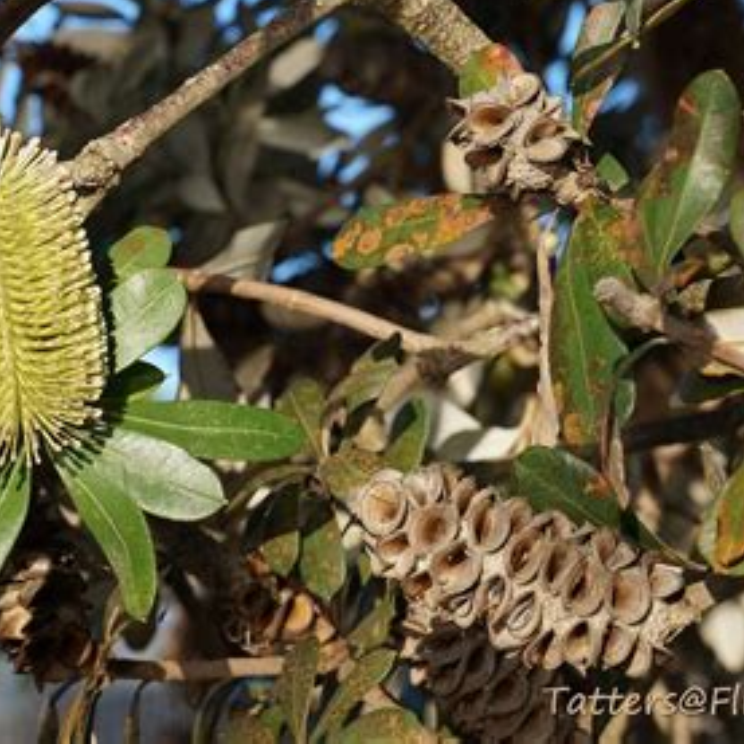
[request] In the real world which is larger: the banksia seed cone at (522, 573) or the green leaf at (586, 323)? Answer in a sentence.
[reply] Of the two objects, the banksia seed cone at (522, 573) and the green leaf at (586, 323), the larger is the banksia seed cone.
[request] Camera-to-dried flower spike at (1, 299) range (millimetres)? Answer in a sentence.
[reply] The dried flower spike at (1, 299) has a depth from the camera of 1036 mm.
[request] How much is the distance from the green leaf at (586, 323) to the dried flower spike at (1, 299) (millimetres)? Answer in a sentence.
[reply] Measured point to point, the green leaf at (586, 323) and the dried flower spike at (1, 299) are 187 mm apart.
